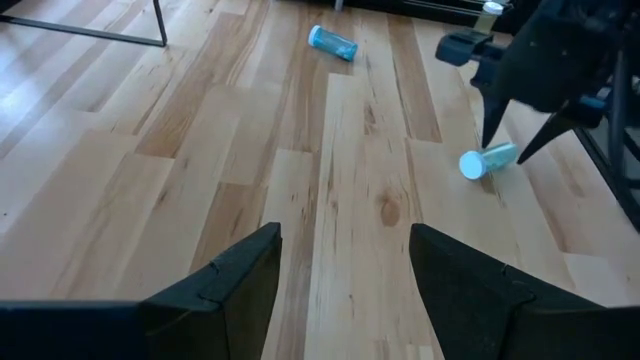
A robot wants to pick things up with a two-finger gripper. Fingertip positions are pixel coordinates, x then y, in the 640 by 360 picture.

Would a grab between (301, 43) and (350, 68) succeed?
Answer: No

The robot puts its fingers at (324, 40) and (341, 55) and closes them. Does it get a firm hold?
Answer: No

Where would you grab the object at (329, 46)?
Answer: [[308, 37], [359, 57]]

